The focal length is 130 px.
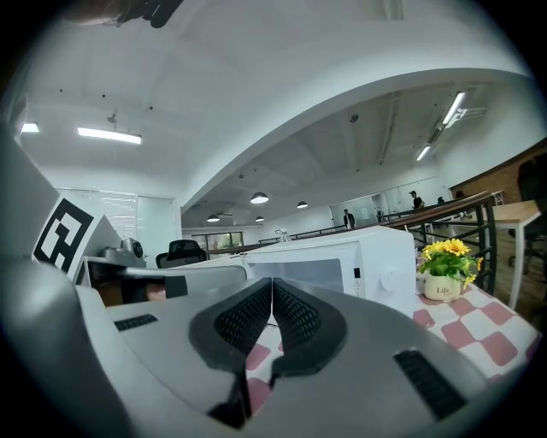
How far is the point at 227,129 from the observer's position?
5.512 feet

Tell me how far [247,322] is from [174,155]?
333.1cm

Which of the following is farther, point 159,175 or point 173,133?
point 159,175

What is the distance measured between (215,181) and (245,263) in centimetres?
208.0

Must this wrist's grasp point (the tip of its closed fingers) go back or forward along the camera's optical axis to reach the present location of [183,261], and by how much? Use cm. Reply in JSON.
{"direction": "forward", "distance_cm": 91.9}

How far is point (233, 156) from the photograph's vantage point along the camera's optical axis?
5.305 feet

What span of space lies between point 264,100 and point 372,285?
198.1cm

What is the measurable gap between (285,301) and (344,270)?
0.711 ft

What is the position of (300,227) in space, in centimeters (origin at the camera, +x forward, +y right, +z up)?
(500.9, 98.7, -36.3)

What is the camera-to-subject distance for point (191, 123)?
1664mm

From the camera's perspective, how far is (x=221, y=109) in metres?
1.589

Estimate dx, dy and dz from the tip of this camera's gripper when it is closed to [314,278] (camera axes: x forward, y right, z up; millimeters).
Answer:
(424, 179, -215)

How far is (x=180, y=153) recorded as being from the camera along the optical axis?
7.245ft

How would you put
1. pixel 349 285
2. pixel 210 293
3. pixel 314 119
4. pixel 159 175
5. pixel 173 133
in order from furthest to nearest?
1. pixel 159 175
2. pixel 173 133
3. pixel 314 119
4. pixel 349 285
5. pixel 210 293

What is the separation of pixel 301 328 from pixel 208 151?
2671 millimetres

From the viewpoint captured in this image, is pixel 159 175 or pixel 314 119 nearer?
pixel 314 119

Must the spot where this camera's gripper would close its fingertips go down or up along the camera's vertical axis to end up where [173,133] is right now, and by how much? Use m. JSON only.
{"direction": "up", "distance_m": 1.572}

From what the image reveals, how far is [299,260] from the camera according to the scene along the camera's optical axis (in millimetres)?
301

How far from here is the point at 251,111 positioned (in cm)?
141.6

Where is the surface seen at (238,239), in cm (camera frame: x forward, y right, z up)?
(520.8, -150.8, -88.0)

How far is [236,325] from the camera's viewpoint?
0.062 m

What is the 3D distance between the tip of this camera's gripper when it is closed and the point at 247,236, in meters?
5.303

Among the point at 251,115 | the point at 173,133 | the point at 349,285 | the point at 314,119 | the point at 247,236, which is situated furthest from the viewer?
the point at 247,236

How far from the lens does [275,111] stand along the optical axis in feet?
4.030

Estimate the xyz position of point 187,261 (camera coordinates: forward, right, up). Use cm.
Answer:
(106.1, -83.5, -41.4)

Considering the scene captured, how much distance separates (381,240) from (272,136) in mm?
1513

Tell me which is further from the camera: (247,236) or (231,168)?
(247,236)
